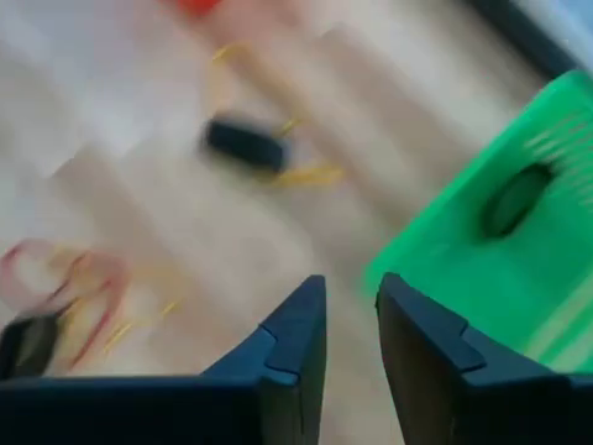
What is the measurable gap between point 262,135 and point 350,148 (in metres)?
0.057

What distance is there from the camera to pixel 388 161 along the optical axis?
0.820 ft

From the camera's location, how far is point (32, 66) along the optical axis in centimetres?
27.0

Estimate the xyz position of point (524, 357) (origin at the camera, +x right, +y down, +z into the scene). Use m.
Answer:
(0.036, 0.021, 0.061)

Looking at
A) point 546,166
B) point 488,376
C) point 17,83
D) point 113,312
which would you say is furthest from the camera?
point 17,83

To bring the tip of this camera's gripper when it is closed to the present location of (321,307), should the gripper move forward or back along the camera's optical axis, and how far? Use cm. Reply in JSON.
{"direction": "back", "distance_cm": 2.5}

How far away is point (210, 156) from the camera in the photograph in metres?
0.257

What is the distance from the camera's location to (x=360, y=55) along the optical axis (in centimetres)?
25.9

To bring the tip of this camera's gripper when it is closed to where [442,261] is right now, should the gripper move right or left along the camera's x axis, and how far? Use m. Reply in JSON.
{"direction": "right", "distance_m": 0.072}

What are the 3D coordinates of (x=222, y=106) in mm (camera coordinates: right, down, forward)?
(-47, -74, 260)

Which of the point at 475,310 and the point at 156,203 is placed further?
the point at 156,203

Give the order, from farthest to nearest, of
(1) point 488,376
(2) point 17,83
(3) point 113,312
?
(2) point 17,83
(3) point 113,312
(1) point 488,376

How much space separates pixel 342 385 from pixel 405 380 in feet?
0.560

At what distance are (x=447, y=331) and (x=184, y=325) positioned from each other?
0.670ft

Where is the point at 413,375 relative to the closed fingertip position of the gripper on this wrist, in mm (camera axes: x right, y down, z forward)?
(5, 10, -34)

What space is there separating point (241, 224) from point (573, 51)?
0.231 m

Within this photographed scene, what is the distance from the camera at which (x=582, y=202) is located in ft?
0.771

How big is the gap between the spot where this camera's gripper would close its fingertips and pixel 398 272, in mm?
127

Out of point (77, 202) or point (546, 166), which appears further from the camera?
point (77, 202)

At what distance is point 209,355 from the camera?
0.796 feet

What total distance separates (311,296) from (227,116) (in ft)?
0.645

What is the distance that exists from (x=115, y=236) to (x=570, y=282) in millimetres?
279

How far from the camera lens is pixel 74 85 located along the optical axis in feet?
0.875

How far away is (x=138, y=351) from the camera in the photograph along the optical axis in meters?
0.245

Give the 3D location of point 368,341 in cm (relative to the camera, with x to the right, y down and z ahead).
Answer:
(4.4, 7.2, 23.8)

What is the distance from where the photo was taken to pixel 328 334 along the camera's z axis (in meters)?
0.240
